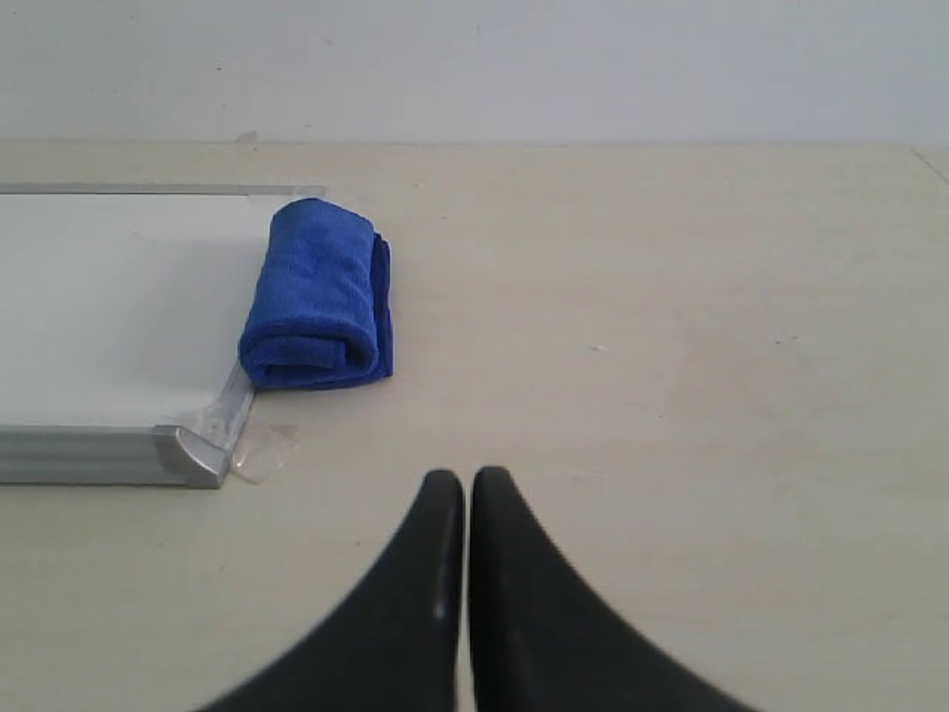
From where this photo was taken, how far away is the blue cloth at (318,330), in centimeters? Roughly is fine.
37
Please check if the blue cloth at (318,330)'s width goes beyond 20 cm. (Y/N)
N.
